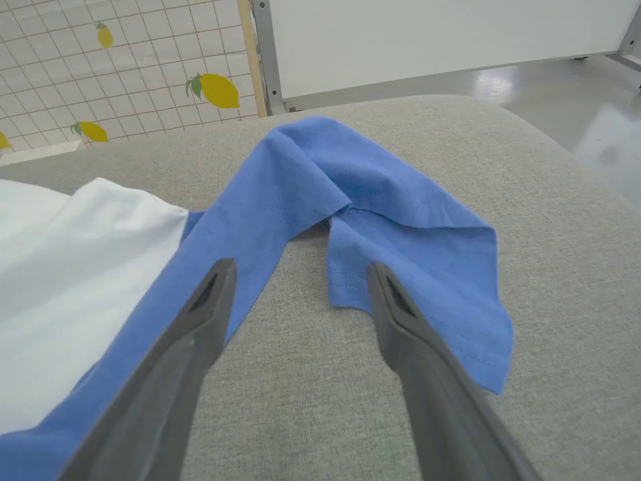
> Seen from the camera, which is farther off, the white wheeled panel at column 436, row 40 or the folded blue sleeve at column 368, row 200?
the white wheeled panel
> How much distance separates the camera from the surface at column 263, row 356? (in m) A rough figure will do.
approximately 0.16 m
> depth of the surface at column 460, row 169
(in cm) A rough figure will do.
approximately 28 cm
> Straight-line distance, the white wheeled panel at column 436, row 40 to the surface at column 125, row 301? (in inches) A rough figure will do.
approximately 42 in
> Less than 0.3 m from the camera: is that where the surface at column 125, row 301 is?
yep
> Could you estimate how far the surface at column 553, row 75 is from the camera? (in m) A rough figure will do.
approximately 1.16 m
